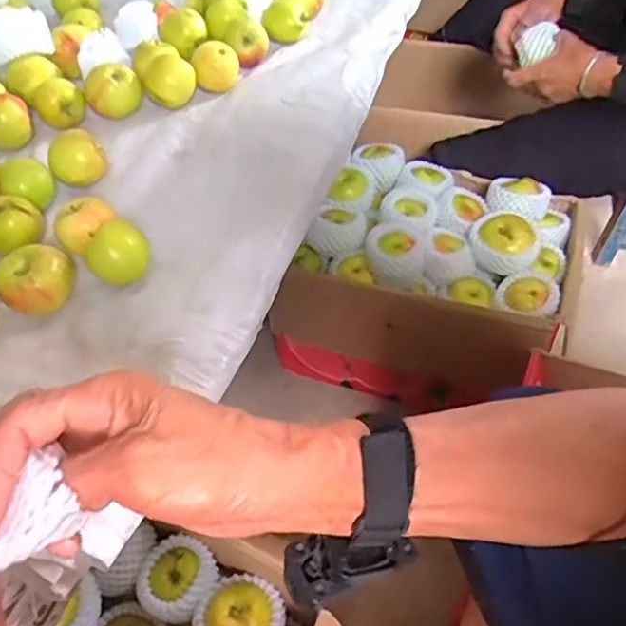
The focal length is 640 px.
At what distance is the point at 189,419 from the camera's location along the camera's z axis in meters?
0.283

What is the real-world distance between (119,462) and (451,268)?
64.9cm

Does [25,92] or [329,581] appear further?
[25,92]

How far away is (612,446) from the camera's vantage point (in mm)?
344

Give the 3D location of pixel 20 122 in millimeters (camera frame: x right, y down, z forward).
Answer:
(-347, -227, 751)

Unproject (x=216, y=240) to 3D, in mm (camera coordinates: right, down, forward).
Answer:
(-98, -73, 643)

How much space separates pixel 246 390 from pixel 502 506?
2.407 ft

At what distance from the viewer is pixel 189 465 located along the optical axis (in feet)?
0.885

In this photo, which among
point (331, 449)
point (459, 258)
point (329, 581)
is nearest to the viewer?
point (331, 449)

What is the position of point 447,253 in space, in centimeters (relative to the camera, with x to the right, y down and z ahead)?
(18.3, -8.1, 85.8)

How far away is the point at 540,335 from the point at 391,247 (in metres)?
0.215

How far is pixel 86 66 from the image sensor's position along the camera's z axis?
82.5cm

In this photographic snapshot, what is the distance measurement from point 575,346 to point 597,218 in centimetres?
26.2

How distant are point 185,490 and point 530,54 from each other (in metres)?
0.826

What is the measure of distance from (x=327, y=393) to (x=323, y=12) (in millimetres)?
592

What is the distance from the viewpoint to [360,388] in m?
0.992

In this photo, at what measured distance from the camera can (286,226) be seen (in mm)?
658

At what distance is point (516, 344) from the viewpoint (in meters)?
0.801

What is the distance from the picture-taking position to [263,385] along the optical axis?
40.50 inches

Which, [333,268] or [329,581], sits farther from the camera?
[333,268]

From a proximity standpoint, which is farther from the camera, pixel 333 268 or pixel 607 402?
pixel 333 268

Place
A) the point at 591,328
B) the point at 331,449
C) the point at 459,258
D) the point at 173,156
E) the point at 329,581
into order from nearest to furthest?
the point at 331,449, the point at 329,581, the point at 173,156, the point at 459,258, the point at 591,328

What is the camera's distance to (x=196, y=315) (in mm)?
568
